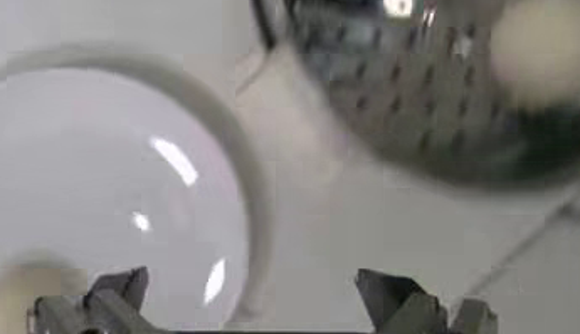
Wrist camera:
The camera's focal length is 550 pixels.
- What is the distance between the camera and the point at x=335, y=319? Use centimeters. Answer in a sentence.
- The image puts the point at x=335, y=319 at a depth of 57.2cm.
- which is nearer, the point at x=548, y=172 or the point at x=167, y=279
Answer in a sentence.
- Between the point at x=548, y=172 and the point at x=167, y=279, the lens is nearest to the point at x=548, y=172.
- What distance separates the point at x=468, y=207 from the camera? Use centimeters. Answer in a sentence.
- The depth at the point at x=468, y=207 is 58.1cm.
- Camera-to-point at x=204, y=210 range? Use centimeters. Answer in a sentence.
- Judging by eye, the point at x=204, y=210 is 50.4cm from the camera.
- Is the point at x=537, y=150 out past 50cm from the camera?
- No.
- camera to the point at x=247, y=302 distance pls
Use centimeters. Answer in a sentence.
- In this image, the depth of the point at x=247, y=302 is roughly 54.6cm.
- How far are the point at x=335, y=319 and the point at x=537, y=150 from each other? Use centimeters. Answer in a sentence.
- A straight line from the point at x=335, y=319 to the point at x=537, y=150 would be 28.3cm long.
